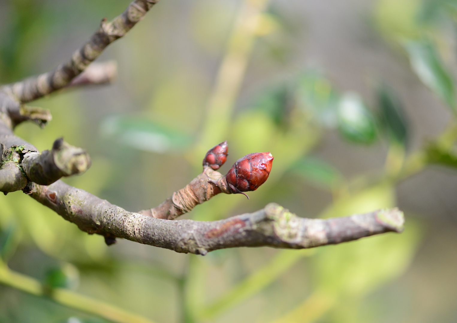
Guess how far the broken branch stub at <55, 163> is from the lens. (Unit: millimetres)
approximately 150 mm
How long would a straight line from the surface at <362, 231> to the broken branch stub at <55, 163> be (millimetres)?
approximately 94 mm
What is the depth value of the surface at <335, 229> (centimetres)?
approximately 15.3 cm
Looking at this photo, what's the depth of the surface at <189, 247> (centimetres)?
approximately 16.1 cm
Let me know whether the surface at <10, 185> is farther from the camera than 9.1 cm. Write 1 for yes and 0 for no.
1
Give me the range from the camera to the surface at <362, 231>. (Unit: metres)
approximately 0.153 m
